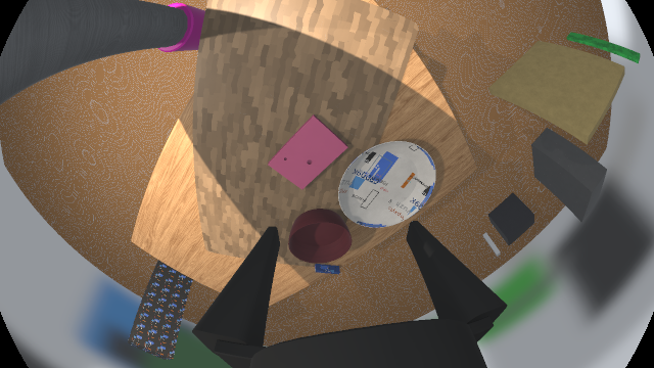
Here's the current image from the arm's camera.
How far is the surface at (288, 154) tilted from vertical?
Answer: About 88°.
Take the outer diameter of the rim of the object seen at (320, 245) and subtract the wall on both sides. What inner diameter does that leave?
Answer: About 5.6 inches.
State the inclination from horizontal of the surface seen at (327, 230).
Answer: About 0°.
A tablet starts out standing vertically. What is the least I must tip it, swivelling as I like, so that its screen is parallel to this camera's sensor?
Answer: About 56°.
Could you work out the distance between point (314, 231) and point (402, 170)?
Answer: About 10.0 inches.
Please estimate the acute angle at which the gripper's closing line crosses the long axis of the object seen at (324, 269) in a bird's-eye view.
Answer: About 18°.
